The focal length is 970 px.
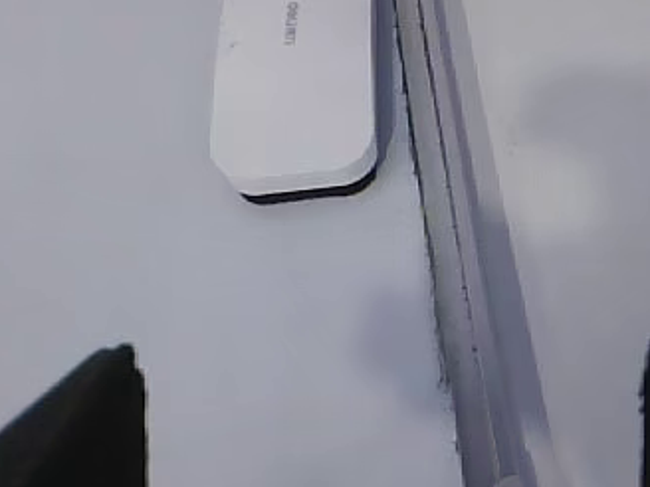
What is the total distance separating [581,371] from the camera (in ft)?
0.999

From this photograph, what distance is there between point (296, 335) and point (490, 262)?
7.1 cm

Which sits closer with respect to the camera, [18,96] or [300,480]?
[300,480]

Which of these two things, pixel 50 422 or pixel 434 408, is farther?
pixel 434 408

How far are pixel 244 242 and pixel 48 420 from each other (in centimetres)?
25.7

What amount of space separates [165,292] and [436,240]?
98mm

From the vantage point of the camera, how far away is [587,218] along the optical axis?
13.14 inches

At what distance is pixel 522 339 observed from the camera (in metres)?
0.314

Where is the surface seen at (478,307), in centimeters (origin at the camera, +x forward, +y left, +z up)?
(32.2, -5.1, -2.1)

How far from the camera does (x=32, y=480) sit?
0.287ft

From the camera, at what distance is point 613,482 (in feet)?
0.933

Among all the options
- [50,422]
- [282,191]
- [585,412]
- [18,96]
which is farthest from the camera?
[18,96]

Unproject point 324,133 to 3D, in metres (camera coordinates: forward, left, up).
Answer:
(0.342, 0.000, 0.039)

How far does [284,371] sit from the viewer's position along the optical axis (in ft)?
1.059

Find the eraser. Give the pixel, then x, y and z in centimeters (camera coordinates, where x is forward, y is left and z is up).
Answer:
(296, 60), at (35.9, 1.1, 6.8)

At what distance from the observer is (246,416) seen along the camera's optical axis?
0.317 m

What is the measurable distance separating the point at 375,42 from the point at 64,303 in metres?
0.149

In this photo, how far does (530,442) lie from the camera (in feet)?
0.971
